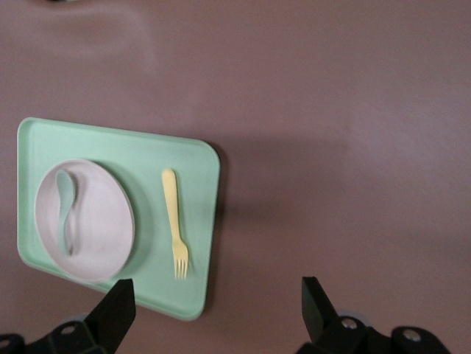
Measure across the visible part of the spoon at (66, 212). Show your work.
Actual size: about 14.4 cm
Edge pixels: (65, 170), (67, 255)
Apparent size = sqrt((67 - 65)^2 + (255 - 170)^2) = 85 px
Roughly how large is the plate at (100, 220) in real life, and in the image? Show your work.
Actual size: about 19.7 cm
Edge pixels: (57, 164), (112, 275)
Apparent size = sqrt((112 - 57)^2 + (275 - 164)^2) = 124 px
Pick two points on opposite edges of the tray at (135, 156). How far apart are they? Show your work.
Actual size: about 27.1 cm
Edge pixels: (101, 290), (123, 130)
Apparent size = sqrt((123 - 101)^2 + (290 - 130)^2) = 162 px
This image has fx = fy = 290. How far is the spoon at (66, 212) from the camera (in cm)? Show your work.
Distance from the camera = focal length * actual size / apparent size = 290 * 14.4 / 85 = 49.1 cm
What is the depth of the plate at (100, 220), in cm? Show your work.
Distance from the camera = focal length * actual size / apparent size = 290 * 19.7 / 124 = 46.1 cm
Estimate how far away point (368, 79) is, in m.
0.323
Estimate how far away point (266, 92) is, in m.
0.360
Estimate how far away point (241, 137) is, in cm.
37.7
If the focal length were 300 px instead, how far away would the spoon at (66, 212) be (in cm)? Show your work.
Distance from the camera = focal length * actual size / apparent size = 300 * 14.4 / 85 = 50.8 cm
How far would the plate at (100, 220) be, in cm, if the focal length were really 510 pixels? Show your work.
Distance from the camera = focal length * actual size / apparent size = 510 * 19.7 / 124 = 81.0 cm
